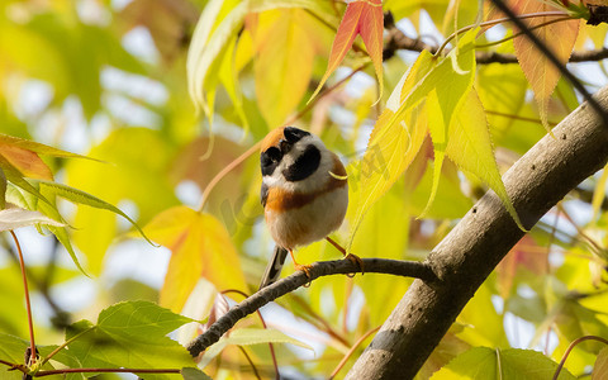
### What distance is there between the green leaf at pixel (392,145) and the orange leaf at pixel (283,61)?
around 160 millimetres

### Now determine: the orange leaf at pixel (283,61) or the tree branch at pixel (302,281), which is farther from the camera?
the orange leaf

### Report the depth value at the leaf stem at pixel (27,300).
around 416 millimetres

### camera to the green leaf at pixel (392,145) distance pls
around 408 millimetres

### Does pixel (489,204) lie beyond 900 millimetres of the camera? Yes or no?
no

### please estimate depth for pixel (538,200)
around 446 millimetres

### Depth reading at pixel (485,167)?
around 392 millimetres

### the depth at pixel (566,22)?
around 418 millimetres

